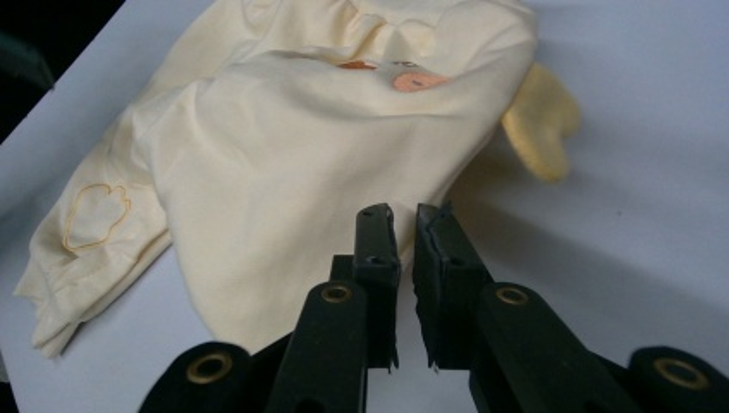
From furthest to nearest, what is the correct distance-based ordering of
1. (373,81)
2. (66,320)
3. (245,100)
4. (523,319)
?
(66,320), (245,100), (373,81), (523,319)

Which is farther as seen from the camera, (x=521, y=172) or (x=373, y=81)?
(x=521, y=172)

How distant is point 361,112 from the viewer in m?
0.107

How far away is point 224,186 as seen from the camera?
0.436 feet

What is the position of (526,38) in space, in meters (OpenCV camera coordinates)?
(0.045, -0.046, 0.103)

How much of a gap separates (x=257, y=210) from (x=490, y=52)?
84 millimetres

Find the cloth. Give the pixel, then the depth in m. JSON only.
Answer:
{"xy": [301, 147], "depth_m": 0.106}

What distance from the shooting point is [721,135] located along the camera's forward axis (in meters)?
0.131

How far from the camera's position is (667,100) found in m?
0.144

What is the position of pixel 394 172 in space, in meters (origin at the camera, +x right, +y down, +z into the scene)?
(0.008, -0.008, 0.095)

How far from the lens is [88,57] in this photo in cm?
46.3

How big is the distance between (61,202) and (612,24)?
0.374 metres

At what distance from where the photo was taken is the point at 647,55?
155mm

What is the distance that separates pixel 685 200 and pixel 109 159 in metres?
0.348

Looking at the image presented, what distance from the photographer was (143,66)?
377mm

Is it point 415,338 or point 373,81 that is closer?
point 373,81

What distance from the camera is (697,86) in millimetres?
141

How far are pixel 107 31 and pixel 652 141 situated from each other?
1.906ft
